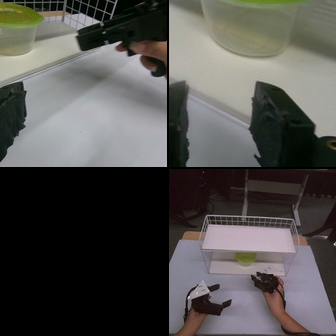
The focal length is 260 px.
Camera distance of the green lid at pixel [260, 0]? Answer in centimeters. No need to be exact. 15
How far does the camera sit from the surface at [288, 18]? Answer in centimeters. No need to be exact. 18
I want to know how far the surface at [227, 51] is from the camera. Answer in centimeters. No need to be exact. 21
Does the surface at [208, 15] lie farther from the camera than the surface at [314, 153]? yep
